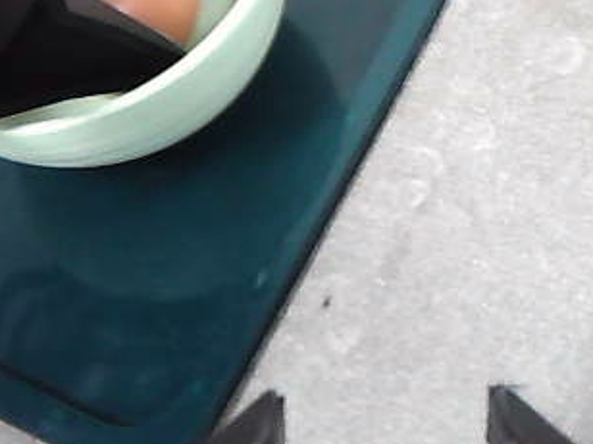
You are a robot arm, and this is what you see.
The surface at [491, 198] lies at a distance from the surface at [376, 218] of about 3.7 cm.
The distance from the camera to the surface at [322, 137] comes out to 28.9 cm.
Between the surface at [322, 137] and the surface at [245, 127], the distance is 2.7 cm.
The estimated distance from the surface at [158, 25] to the surface at [476, 58] is 10.6 cm.
Looking through the camera, the surface at [476, 58] is about 29.5 cm away.
